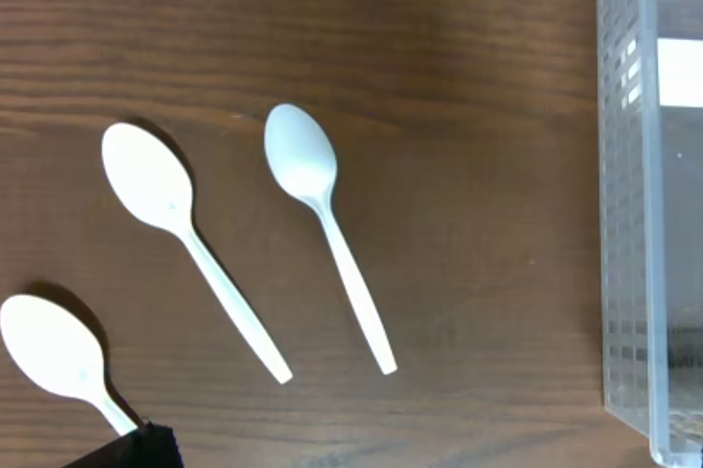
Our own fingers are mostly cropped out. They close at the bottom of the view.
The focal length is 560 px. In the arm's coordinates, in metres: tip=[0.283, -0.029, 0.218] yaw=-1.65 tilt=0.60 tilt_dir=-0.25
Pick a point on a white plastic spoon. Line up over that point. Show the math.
White plastic spoon: pixel (54, 346)
Spot straight below the gripper: (388, 371)
Error right in the image ≈ -0.177 m
Error up in the image ≈ 0.012 m
Image right, in the arm's axes = (cos(yaw), sin(yaw)) = (cos(-1.65), sin(-1.65)) = (-0.079, -0.997)
Image up, in the arm's axes = (-sin(yaw), cos(yaw)) = (0.997, -0.079)
Move = error right × image right + error up × image up = -0.177 × (-0.079, -0.997) + 0.012 × (0.997, -0.079) = (0.026, 0.176) m
New position = tip + move = (0.283, -0.029) + (0.026, 0.176) = (0.309, 0.147) m
Distance to move = √(0.026² + 0.176²) = 0.178 m
Lined up before moving (within 0.02 m)? 0.178 ≥ 0.02, so no
